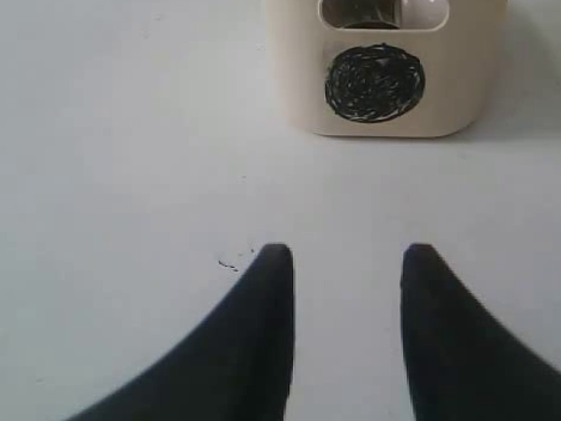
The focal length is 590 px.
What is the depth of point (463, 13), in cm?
35.9
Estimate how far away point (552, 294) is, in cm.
31.5
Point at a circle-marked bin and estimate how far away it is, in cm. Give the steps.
Location: (415, 80)
Edge pixels: (263, 2), (506, 2)
Size in pixels = 506 − 263 = 243 px
Physical size ≈ 15.4 cm
Depth = focal length × physical size / size in pixels = 590 × 15.4 / 243 = 37.4 cm
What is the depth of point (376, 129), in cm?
41.6
